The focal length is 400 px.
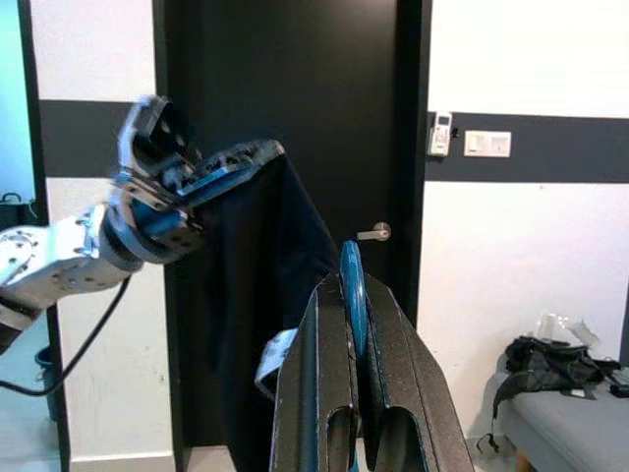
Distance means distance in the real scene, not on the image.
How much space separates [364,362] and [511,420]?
134.0cm

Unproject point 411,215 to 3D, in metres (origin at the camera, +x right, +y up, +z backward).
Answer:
(0.293, 0.047, -1.204)

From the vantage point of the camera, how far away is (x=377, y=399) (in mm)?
68

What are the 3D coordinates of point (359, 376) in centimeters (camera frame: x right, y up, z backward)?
(0.9, -2.8, -7.6)

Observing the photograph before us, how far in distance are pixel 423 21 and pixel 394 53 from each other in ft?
0.44

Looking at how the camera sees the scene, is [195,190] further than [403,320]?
Yes

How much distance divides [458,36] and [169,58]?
0.81 metres

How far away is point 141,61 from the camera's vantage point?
3.474 ft

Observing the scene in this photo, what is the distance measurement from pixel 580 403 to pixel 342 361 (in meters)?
1.32

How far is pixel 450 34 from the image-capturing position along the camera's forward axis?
1121mm

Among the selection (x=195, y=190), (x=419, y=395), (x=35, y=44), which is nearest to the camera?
(x=419, y=395)

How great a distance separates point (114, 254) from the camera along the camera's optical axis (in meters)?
0.30

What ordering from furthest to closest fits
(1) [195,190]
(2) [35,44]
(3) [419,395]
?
1. (2) [35,44]
2. (1) [195,190]
3. (3) [419,395]

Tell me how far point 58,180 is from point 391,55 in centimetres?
102.4

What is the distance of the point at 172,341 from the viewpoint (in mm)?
1180

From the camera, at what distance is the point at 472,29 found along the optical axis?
112.2 cm

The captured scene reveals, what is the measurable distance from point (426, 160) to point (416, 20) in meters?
0.40

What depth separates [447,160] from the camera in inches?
45.99

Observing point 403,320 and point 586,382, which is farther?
point 586,382

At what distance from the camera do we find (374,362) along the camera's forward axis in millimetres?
73

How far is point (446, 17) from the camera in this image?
111.4cm

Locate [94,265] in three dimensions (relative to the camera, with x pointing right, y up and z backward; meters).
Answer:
(-0.166, -0.026, -0.300)

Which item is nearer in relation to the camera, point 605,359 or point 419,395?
point 419,395
